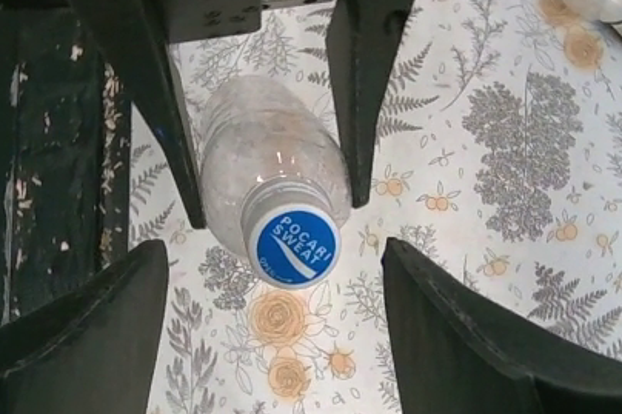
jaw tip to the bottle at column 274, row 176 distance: 6.8 centimetres
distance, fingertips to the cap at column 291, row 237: 3.7 centimetres
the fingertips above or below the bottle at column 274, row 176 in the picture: below
